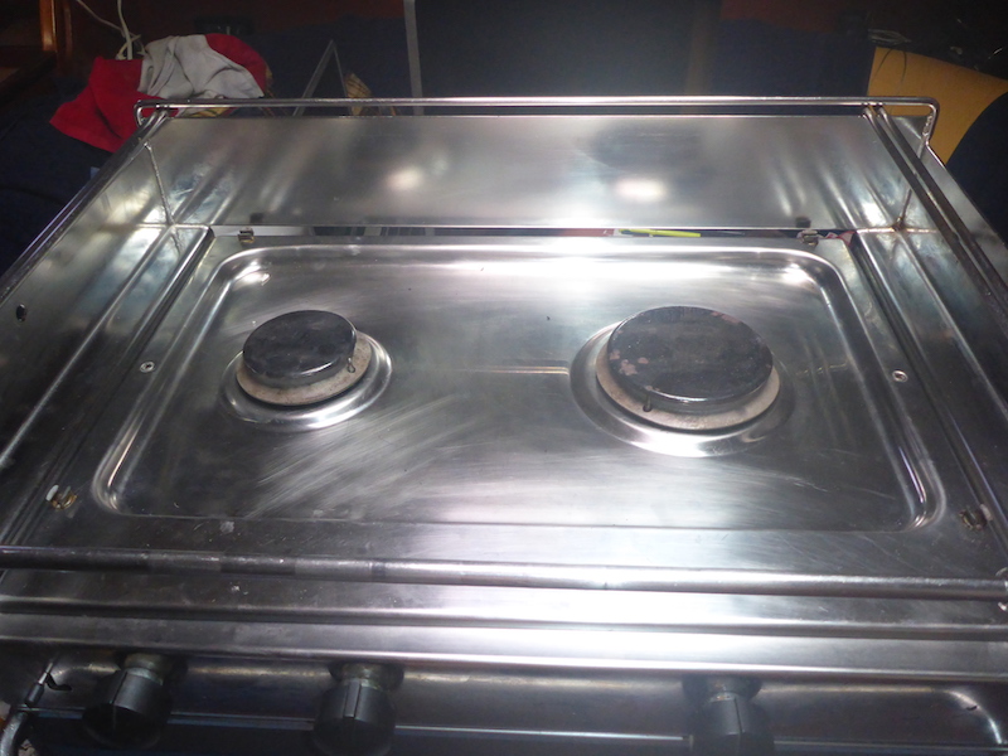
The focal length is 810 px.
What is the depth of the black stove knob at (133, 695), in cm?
34.9
